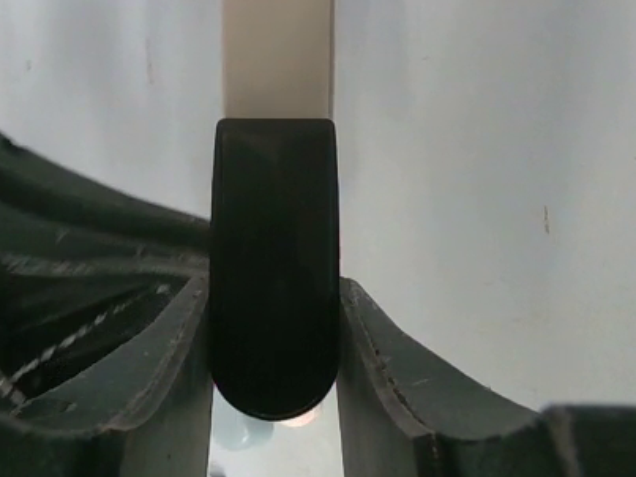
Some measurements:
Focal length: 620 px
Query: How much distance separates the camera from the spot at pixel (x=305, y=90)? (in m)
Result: 0.133 metres.
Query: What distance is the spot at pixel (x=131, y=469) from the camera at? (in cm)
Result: 6.6 centimetres.
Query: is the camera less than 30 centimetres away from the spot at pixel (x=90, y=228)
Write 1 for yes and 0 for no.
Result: 1
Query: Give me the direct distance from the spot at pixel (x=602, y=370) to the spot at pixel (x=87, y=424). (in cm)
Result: 20.8 centimetres.
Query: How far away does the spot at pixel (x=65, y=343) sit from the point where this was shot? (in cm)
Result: 17.7 centimetres.
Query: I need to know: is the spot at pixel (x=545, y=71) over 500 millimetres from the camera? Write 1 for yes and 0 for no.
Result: 0
